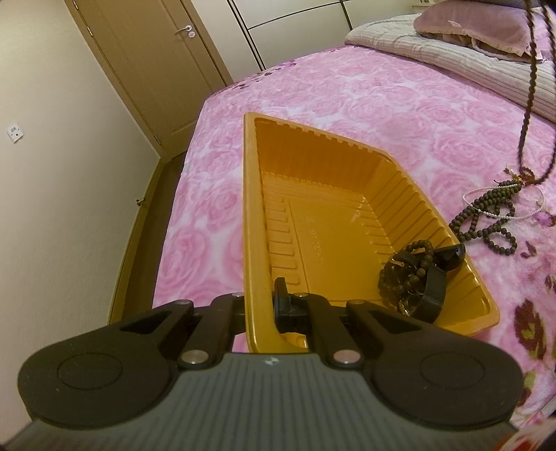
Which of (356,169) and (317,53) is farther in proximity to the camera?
(317,53)

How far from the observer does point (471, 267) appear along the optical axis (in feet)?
0.569

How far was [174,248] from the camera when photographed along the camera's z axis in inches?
15.22

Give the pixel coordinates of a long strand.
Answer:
(532, 86)

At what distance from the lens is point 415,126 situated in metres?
0.420

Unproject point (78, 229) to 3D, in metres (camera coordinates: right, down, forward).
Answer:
(-0.973, 0.049, 1.039)

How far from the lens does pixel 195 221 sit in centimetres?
41.9

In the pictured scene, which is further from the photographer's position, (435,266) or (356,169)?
(356,169)

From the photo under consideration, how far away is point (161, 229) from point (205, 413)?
1.619 m

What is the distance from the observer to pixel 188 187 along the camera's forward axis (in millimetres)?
515

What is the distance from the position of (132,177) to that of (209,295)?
1705 millimetres

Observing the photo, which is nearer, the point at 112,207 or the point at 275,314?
the point at 275,314

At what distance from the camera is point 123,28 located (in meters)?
1.360

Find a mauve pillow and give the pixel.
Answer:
(468,31)

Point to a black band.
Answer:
(431, 294)

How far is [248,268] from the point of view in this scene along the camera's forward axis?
122 mm

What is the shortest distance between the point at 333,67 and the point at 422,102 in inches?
18.86

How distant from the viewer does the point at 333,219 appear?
27.0 cm

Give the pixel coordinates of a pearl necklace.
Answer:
(487, 214)

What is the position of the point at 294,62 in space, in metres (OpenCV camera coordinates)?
(0.107, -0.736, 1.052)

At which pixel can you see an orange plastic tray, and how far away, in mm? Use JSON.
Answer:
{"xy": [347, 222], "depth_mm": 274}

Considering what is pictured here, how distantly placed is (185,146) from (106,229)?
1183 mm

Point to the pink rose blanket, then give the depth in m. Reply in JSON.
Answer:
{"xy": [365, 93], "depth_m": 0.589}
